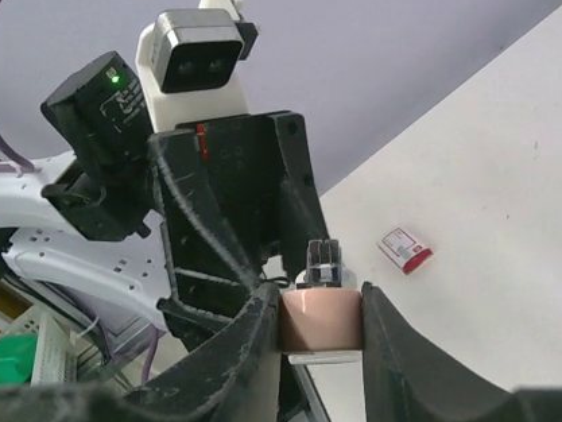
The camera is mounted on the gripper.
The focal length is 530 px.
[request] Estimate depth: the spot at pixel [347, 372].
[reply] I'd estimate 530mm.
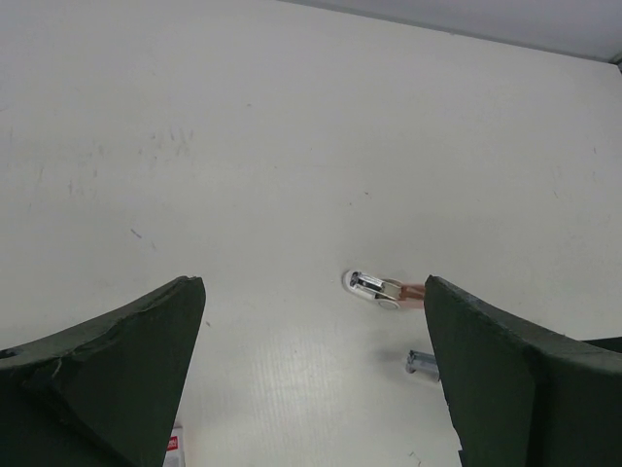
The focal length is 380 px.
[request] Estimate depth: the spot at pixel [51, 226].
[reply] I'd estimate 345mm.
